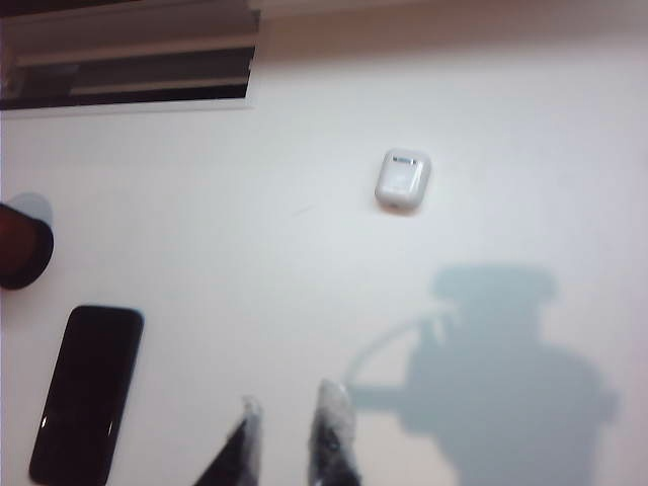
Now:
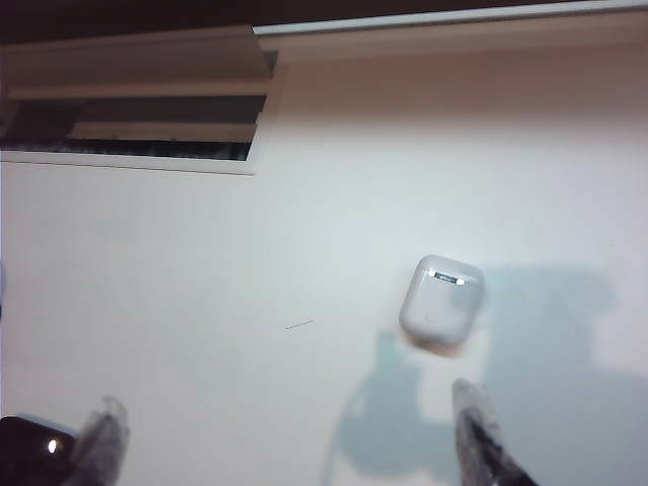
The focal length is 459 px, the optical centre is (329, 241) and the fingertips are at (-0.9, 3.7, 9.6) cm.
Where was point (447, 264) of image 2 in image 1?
[404, 152]
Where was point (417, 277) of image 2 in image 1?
[385, 163]
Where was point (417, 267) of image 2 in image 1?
[385, 157]
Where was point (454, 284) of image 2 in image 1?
[410, 163]
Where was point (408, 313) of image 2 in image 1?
[381, 187]
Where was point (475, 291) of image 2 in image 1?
[424, 167]
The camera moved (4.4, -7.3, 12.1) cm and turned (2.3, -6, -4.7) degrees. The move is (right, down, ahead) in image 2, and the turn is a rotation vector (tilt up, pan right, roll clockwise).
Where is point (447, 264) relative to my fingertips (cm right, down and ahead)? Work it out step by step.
Match in image 1: (404, 152)
Lens distortion: small
With the camera's turn undone = (404, 152) rotated by (-2.3, 6, 4.7) degrees = (460, 178)
Parallax in y = 178 − 264 = -86 px
Pixels from centre = 178 − 241 = -63 px
Depth = (focal length × move down − pixels from centre × move ahead) ÷ parallax = (459 × (-7.3) − (-63) × 12.1) ÷ (-86) = (-3350.7 − (-762.3)) ÷ (-86) = -2588.4 ÷ (-86) = 30.1 cm
Right of the camera = (x − centre x) × depth ÷ focal length = (447 − 329) × 30.1 ÷ 459 = 7.7 cm
Down from the camera = (y − centre y) × depth ÷ focal length = (264 − 241) × 30.1 ÷ 459 = 1.5 cm
From the fingertips = (right, down, depth) − fingertips = (7.7, 1.5, 30.1) − (-0.9, 3.7, 9.6) = (8.6, -2.2, 20.5) cm
Is that point where the fingertips would close? no
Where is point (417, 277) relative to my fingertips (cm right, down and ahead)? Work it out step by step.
Match in image 1: (385, 163)
Lens distortion: small
With the camera's turn undone = (385, 163) rotated by (-2.3, 6, 4.7) degrees = (440, 187)
Parallax in y = 187 − 277 = -90 px
Pixels from centre = 187 − 241 = -54 px
Depth = (focal length × move down − pixels from centre × move ahead) ÷ parallax = (459 × (-7.3) − (-54) × 12.1) ÷ (-90) = (-3350.7 − (-653.4)) ÷ (-90) = -2697.3 ÷ (-90) = 30.0 cm
Right of the camera = (x − centre x) × depth ÷ focal length = (417 − 329) × 30.0 ÷ 459 = 5.8 cm
Down from the camera = (y − centre y) × depth ÷ focal length = (277 − 241) × 30.0 ÷ 459 = 2.4 cm
From the fingertips = (right, down, depth) − fingertips = (5.8, 2.4, 30.0) − (-0.9, 3.7, 9.6) = (6.7, -1.3, 20.4) cm
Is that point where the fingertips would close? no
